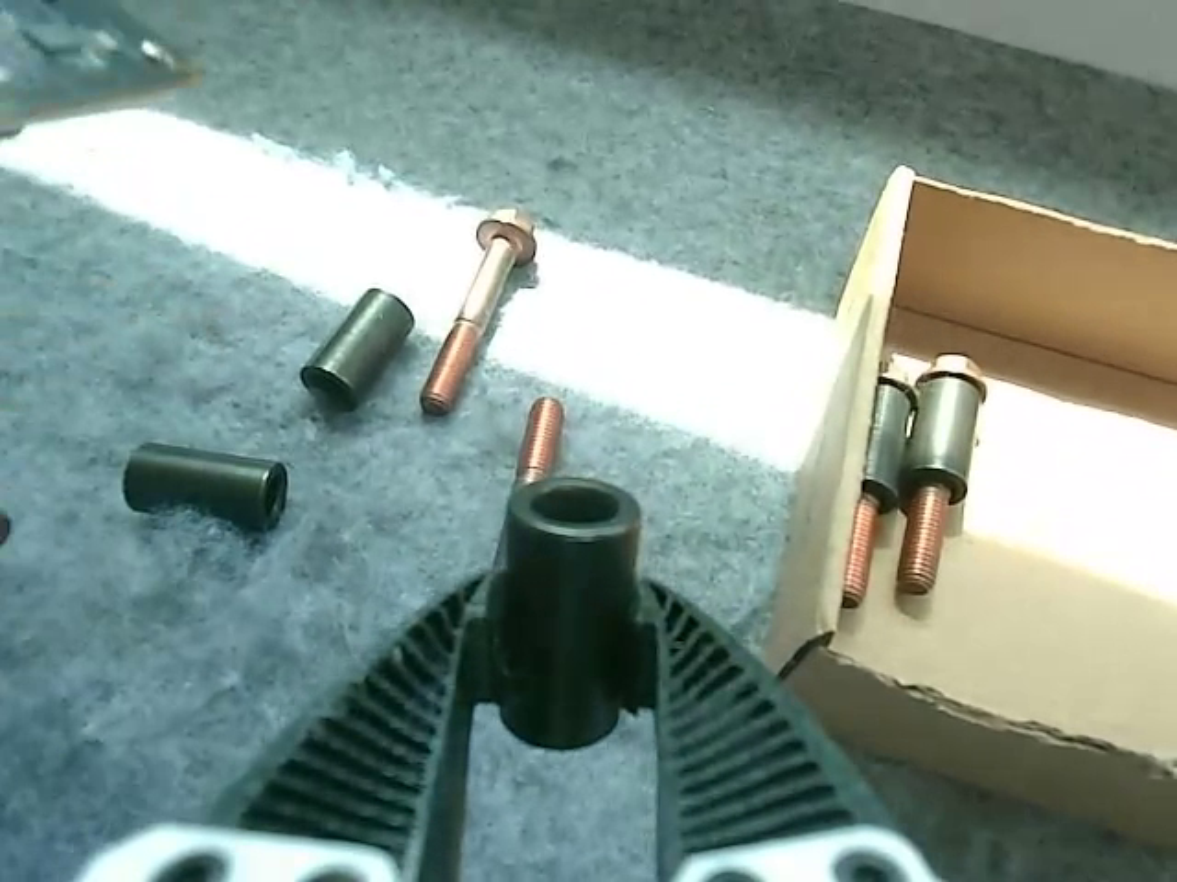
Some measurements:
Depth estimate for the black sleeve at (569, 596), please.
111 mm
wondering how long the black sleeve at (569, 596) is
38 mm
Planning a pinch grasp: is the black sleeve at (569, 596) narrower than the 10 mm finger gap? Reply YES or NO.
NO
